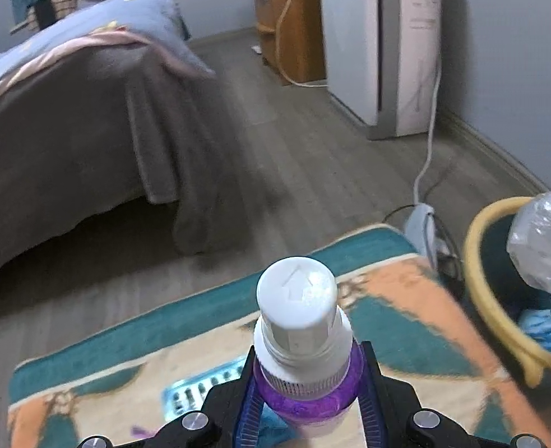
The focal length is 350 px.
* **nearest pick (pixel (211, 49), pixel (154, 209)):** pixel (154, 209)
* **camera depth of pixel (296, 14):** 129.8 cm
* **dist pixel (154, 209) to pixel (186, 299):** 62.9 cm
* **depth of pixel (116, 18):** 56.1 cm
